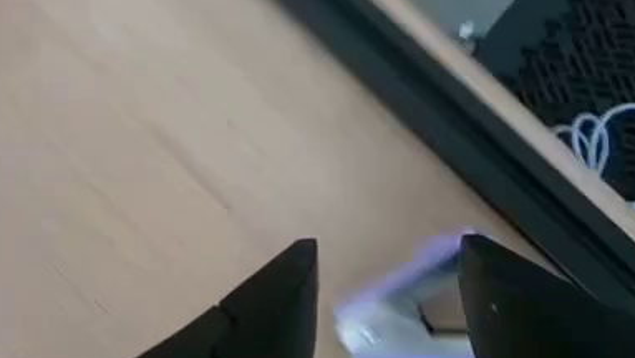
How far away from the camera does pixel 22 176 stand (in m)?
0.196

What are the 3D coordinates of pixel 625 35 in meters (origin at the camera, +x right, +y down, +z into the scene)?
(0.262, -0.122, 0.443)

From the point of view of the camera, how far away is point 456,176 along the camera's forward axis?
179mm

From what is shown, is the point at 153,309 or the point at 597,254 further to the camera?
the point at 153,309

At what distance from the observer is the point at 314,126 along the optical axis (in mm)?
185

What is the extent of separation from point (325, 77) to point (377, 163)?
0.114 feet

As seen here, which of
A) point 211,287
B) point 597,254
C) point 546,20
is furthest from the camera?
point 546,20

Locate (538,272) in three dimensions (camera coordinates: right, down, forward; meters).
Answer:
(0.036, 0.015, 0.086)

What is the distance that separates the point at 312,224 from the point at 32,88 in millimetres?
114

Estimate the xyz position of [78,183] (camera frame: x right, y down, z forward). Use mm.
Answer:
(-85, 1, 193)

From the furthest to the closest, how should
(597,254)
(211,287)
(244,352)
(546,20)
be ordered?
1. (546,20)
2. (211,287)
3. (597,254)
4. (244,352)

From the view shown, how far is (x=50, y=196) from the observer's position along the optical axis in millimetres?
194

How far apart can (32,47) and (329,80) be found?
0.110m

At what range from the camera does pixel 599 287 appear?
0.545 feet

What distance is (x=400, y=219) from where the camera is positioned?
18.0 cm

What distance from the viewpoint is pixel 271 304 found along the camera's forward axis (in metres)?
0.075

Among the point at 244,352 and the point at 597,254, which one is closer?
the point at 244,352

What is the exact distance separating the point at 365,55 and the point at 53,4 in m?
0.117

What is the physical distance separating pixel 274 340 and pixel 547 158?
12.8cm

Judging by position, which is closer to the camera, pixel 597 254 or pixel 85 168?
pixel 597 254

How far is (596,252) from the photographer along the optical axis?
0.540 feet

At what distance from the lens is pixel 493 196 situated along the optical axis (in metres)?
0.172
